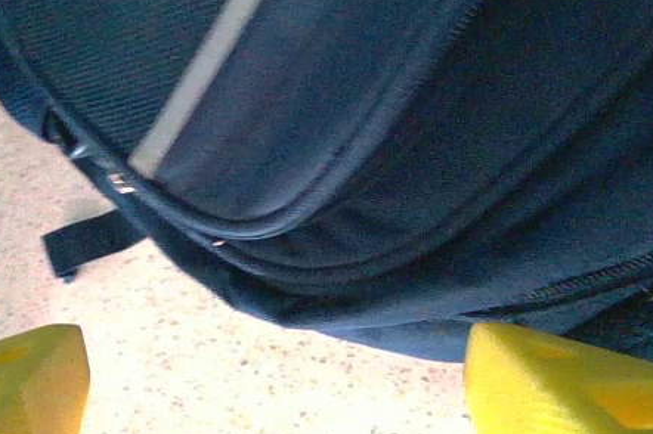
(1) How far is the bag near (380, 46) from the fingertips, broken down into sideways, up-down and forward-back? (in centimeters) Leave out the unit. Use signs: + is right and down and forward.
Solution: [2.7, -2.9, 7.3]
